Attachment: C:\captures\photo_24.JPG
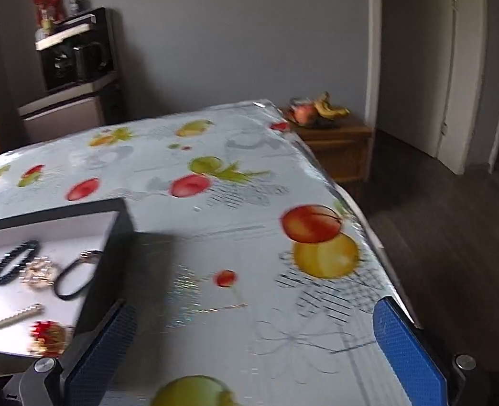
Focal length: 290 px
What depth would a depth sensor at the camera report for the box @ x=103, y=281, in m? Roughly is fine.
0.19 m.
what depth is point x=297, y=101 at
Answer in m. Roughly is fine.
1.35 m.
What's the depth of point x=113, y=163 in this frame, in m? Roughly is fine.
0.43 m.
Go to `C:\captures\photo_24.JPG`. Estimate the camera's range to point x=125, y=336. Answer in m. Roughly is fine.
0.10 m.
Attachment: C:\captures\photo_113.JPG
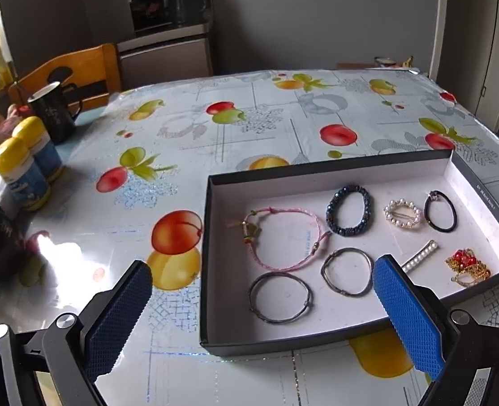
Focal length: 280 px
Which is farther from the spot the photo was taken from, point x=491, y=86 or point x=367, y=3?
Point x=491, y=86.
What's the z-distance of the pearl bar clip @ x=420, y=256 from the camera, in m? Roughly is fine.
0.22 m.
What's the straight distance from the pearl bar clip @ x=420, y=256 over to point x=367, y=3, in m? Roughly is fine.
1.44 m.
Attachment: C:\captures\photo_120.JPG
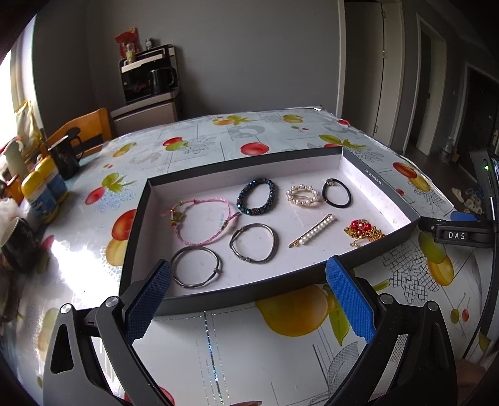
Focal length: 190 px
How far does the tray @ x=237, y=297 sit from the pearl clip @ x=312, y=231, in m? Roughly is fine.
0.11 m.
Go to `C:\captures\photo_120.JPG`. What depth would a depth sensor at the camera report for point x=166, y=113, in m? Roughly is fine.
0.91 m.
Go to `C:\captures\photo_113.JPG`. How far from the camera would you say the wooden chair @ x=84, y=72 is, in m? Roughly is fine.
0.60 m.
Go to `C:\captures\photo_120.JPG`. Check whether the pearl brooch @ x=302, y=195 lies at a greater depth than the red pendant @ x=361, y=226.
Yep.
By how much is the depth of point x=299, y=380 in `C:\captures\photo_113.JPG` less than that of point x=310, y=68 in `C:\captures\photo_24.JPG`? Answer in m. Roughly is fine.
1.19 m.
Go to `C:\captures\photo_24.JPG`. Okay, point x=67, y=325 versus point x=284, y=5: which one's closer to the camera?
Point x=67, y=325.
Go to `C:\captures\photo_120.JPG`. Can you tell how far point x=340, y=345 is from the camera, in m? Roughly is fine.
0.11 m.
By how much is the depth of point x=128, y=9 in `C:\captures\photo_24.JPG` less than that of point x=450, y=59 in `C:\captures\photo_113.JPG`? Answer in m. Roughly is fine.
0.38 m.
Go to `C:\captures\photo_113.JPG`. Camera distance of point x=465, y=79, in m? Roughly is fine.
1.60 m.
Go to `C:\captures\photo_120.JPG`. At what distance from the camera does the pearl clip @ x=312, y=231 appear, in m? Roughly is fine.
0.20 m.
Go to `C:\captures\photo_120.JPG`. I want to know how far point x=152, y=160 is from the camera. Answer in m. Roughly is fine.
0.36 m.
